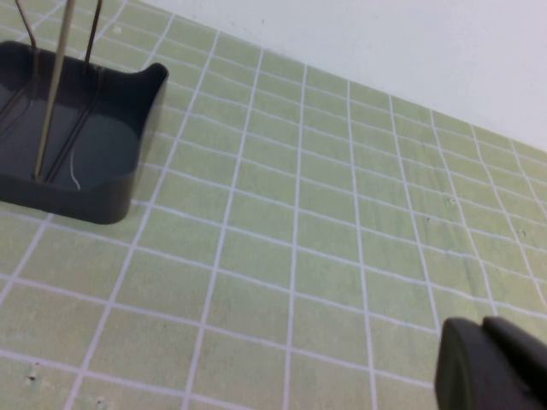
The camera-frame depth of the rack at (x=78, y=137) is 34.5 cm.
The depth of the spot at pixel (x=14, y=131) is 32.9 cm.
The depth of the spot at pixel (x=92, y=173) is 32.7 cm.
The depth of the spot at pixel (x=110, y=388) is 23.4 cm.
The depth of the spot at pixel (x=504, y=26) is 50.1 cm.
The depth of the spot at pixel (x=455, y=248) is 40.2 cm.
